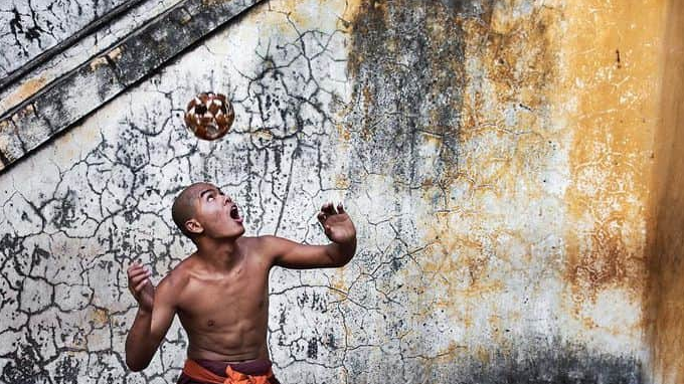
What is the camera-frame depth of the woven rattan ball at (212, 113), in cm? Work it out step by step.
Edge pixels: (183, 116), (234, 116)
Real span across the line of sight ~ 24.7 cm
Span in the image = 234 - 183 = 51 px
Focal length ~ 980 px
Depth = focal length * real span / span in the image = 980 * 24.7 / 51 = 474.6 cm
